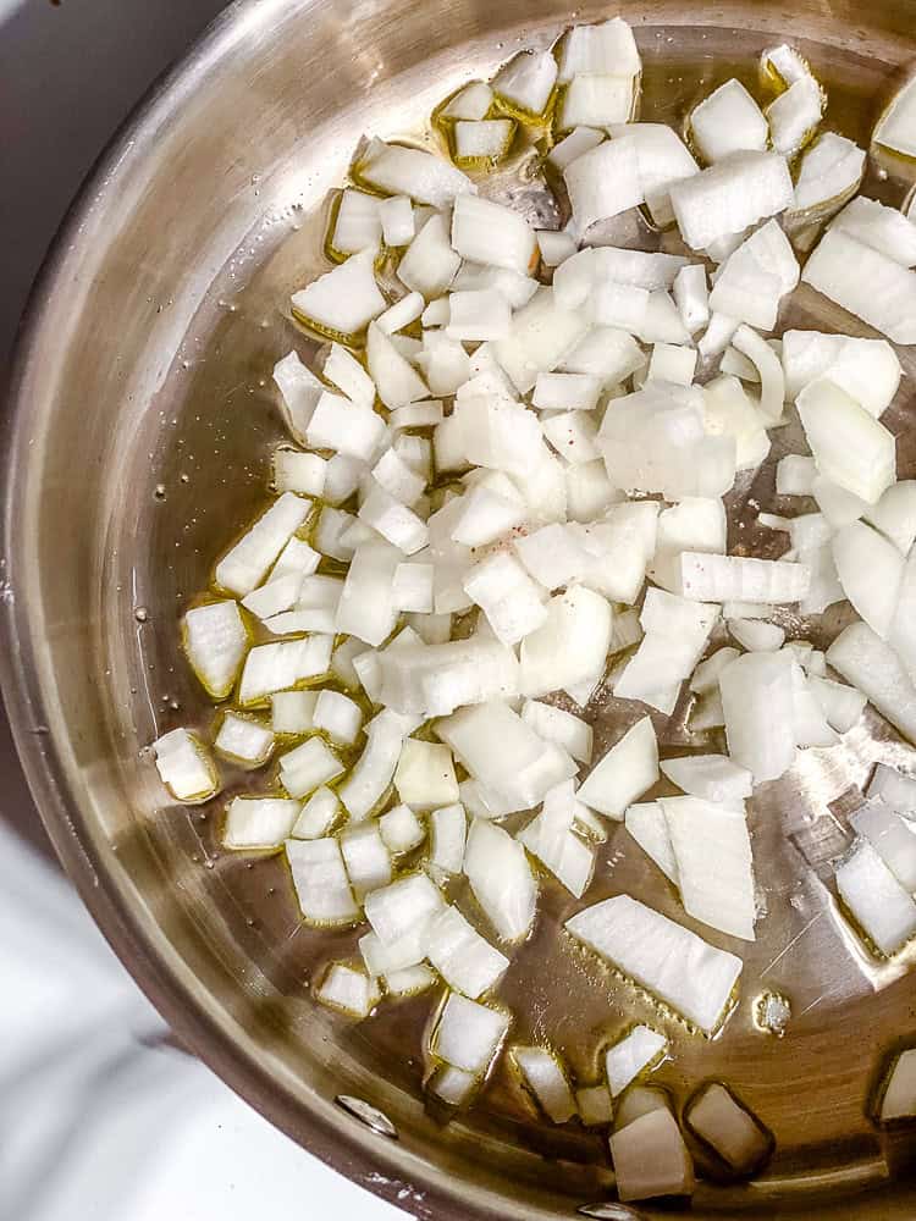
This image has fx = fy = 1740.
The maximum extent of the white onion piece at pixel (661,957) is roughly 2.9 centimetres.
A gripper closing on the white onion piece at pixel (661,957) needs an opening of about 1.2 centimetres.
